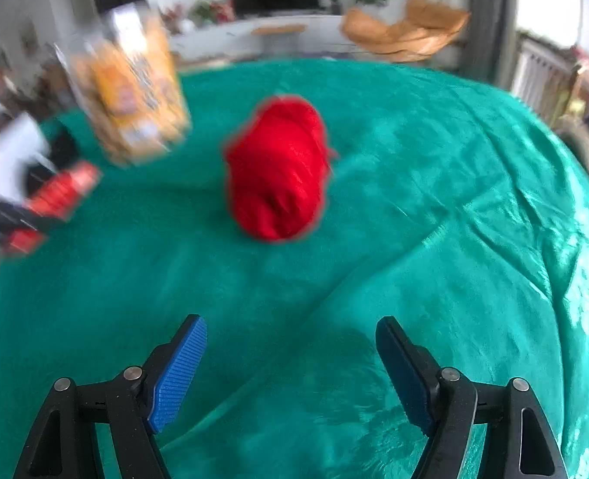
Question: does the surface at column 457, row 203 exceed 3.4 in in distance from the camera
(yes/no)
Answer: Yes.

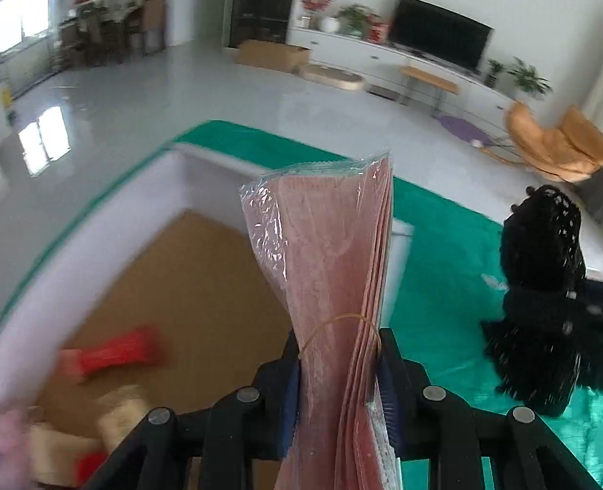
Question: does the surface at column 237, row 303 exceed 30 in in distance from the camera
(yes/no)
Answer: No.

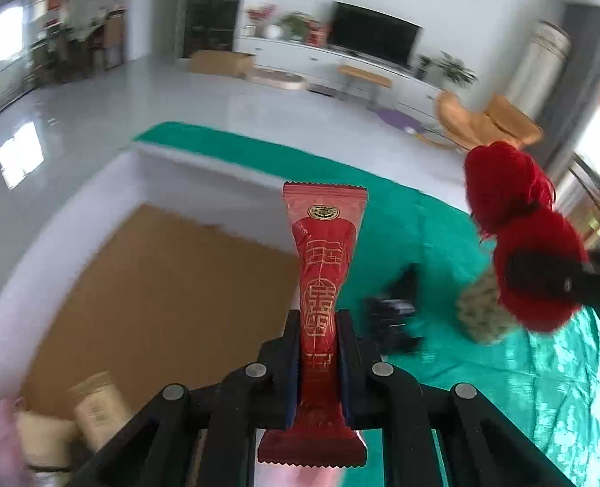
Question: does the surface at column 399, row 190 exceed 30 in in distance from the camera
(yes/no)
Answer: No.

